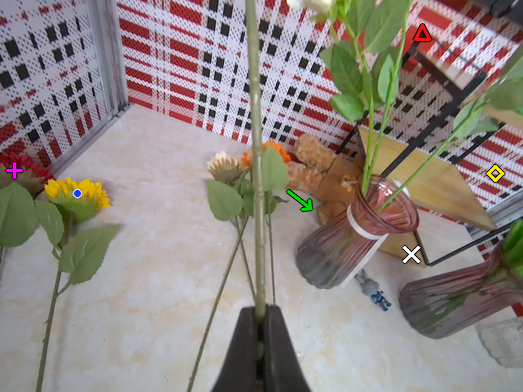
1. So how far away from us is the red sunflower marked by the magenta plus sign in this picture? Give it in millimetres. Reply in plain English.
From the viewpoint of this photo, the red sunflower marked by the magenta plus sign is 336mm away.
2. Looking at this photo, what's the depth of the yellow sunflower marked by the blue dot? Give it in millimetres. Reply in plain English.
Along the camera's viewing axis, the yellow sunflower marked by the blue dot is 340mm out.
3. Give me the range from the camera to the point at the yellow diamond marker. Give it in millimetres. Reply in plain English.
The image puts the point at the yellow diamond marker at a depth of 653mm.
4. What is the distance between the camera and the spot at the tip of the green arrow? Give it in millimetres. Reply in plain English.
From the lens, the spot at the tip of the green arrow is about 574mm away.
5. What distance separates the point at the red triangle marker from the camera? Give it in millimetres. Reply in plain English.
From the lens, the point at the red triangle marker is about 409mm away.
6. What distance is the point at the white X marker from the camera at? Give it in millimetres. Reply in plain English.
The estimated depth of the point at the white X marker from the camera is 576mm.
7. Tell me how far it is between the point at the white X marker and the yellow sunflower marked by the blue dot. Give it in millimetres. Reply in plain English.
Measured point to point, the point at the white X marker and the yellow sunflower marked by the blue dot are 729mm apart.
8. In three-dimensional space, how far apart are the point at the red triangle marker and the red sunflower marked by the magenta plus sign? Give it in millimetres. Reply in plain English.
Between the point at the red triangle marker and the red sunflower marked by the magenta plus sign, the distance is 729mm.
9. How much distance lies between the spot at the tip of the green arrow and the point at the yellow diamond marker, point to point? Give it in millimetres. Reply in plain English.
The direct distance between the spot at the tip of the green arrow and the point at the yellow diamond marker works out to 572mm.
